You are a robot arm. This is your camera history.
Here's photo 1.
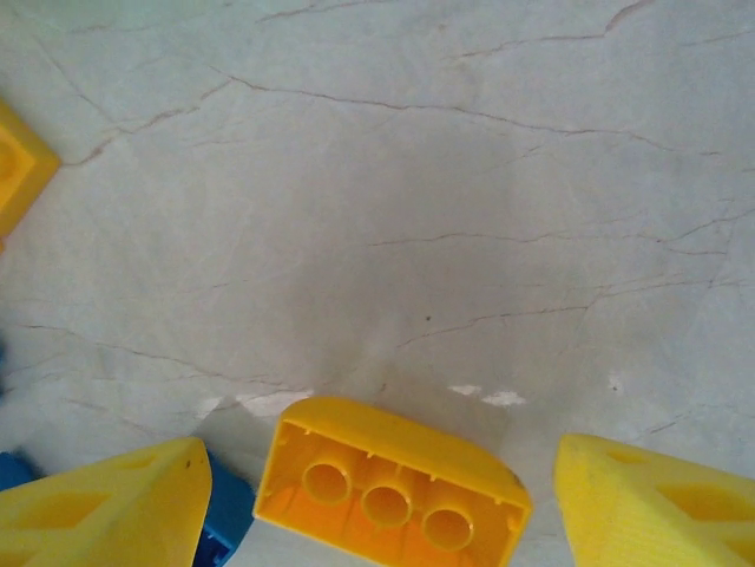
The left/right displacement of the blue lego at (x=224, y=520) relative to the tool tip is 4.3 centimetres left.
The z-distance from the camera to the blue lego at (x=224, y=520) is 13.0 centimetres.
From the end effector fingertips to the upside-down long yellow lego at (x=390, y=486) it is 2.4 centimetres.
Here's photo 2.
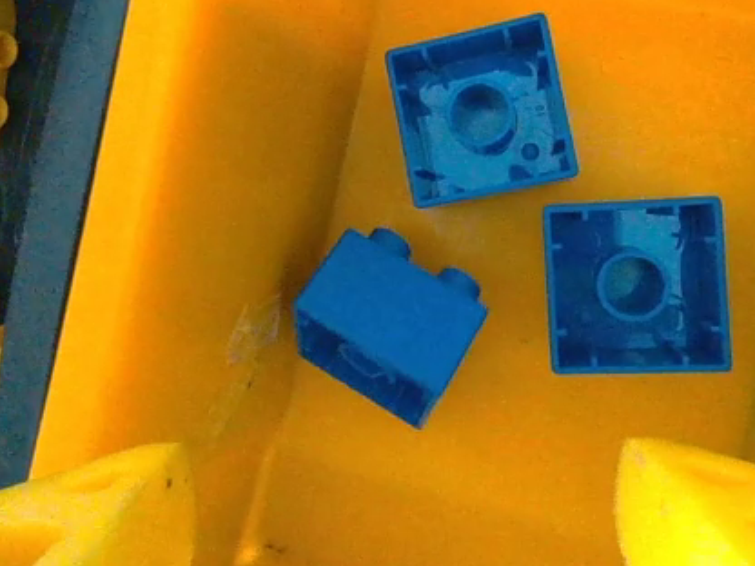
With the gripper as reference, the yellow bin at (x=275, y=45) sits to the left.
